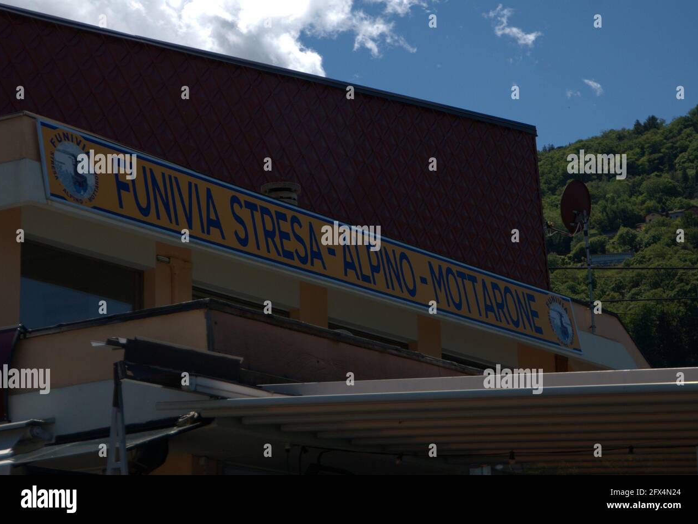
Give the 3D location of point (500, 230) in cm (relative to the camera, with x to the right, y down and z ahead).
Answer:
(350, -72, 2326)

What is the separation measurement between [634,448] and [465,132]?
1405cm

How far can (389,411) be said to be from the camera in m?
8.67

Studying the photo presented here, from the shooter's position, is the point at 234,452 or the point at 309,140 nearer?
the point at 234,452

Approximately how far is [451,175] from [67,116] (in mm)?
9482

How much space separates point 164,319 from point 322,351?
2153 millimetres

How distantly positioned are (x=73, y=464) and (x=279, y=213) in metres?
5.45

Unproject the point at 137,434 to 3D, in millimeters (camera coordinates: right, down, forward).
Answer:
(-2141, 1743, 10160)

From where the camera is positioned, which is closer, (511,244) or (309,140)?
(309,140)

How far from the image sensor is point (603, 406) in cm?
841

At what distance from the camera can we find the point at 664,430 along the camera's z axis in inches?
361

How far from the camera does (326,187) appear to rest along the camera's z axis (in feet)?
64.5

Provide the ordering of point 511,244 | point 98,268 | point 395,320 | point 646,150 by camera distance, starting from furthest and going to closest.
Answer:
point 646,150 > point 511,244 > point 395,320 > point 98,268

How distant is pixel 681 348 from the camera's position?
48188 mm

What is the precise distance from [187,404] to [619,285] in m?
44.9

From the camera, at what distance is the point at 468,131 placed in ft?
75.9

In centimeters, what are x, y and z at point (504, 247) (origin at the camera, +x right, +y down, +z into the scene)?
(359, -34, 2326)

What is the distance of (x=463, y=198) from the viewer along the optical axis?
74.0 feet

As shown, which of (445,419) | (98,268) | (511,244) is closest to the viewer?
(445,419)

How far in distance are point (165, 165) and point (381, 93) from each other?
346 inches

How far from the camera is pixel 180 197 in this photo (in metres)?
13.4

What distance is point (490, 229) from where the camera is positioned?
23.1m

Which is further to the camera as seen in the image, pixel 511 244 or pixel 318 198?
pixel 511 244
